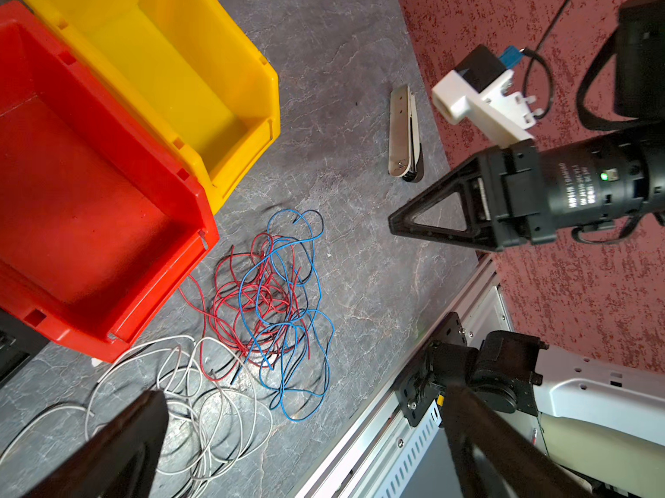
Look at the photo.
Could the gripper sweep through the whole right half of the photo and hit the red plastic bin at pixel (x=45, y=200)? No
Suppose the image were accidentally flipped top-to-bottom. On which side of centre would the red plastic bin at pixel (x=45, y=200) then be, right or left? Left
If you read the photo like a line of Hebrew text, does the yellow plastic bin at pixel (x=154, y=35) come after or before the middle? After
